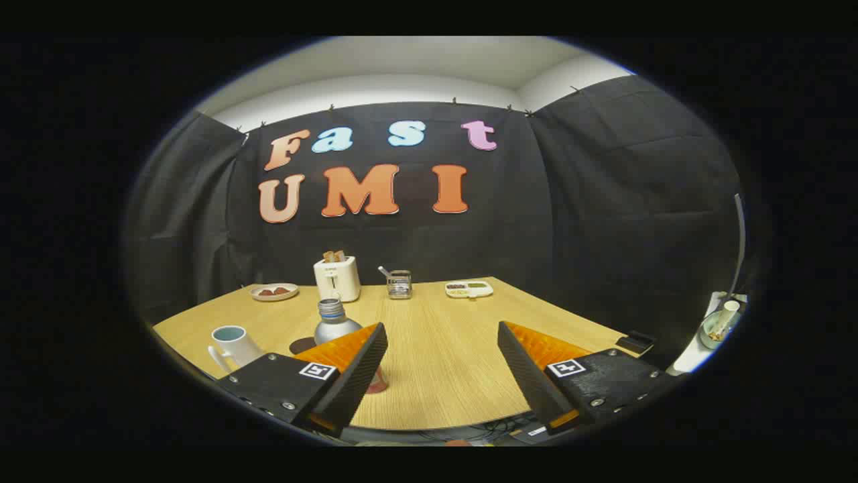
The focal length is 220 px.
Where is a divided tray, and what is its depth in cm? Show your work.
Position in the image: (469, 289)
Opposite edges: (444, 289), (493, 289)
Size in pixels = 493 − 444 = 49 px
Actual size ≈ 16.5 cm
Depth = focal length × actual size ÷ size in pixels = 220 × 16.5 ÷ 49 = 74.1 cm
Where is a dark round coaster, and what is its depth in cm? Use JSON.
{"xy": [301, 345], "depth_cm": 35.0}
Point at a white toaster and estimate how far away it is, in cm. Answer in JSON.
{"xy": [336, 278], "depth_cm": 66.6}
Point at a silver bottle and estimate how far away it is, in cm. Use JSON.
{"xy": [333, 323], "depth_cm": 21.3}
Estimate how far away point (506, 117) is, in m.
0.993
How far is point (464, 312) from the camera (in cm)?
55.8
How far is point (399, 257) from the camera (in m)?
0.955
